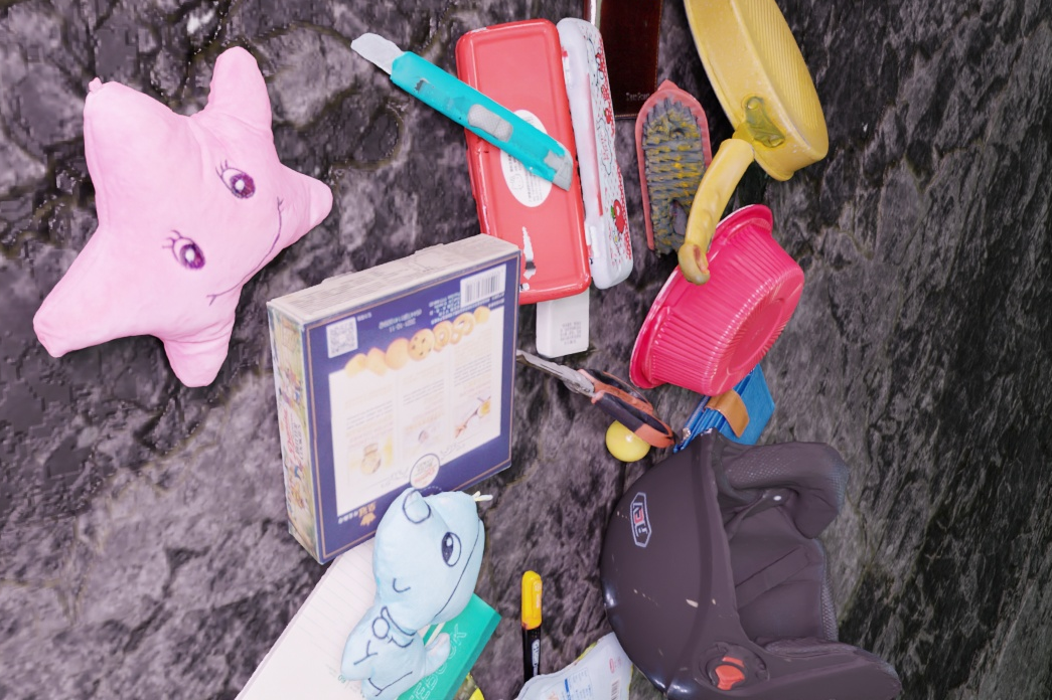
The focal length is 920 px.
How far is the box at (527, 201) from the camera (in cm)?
68.3
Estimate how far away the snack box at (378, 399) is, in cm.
62.8
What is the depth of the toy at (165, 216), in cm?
50.1
